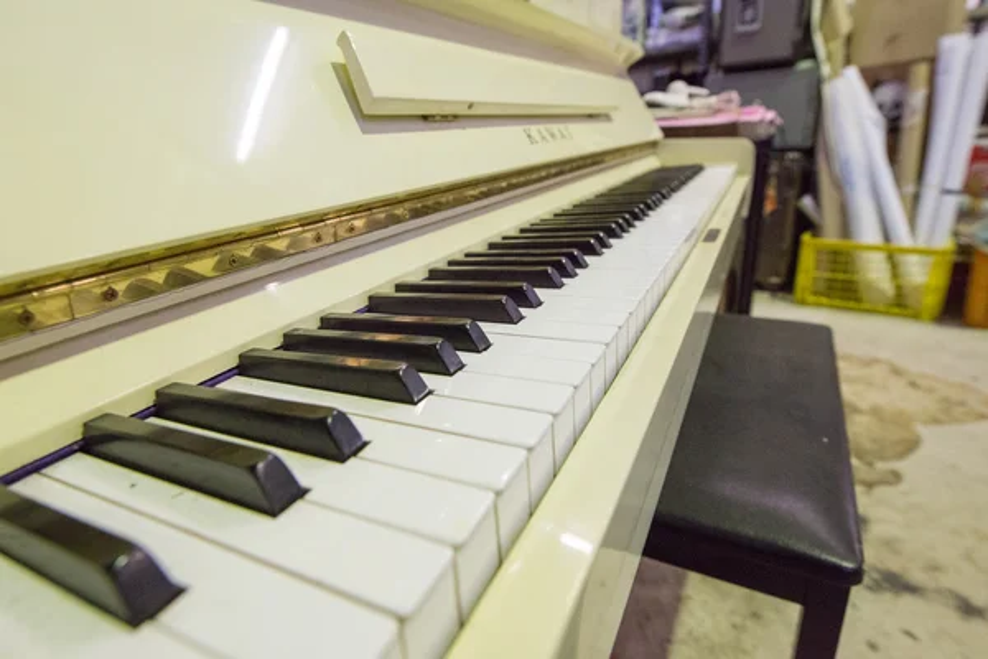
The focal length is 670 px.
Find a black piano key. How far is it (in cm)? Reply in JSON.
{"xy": [195, 462], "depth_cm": 24.3}
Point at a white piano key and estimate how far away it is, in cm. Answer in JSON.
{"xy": [399, 506], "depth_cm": 23.4}
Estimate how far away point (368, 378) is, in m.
0.28
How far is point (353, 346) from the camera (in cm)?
30.6
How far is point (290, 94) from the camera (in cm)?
34.6
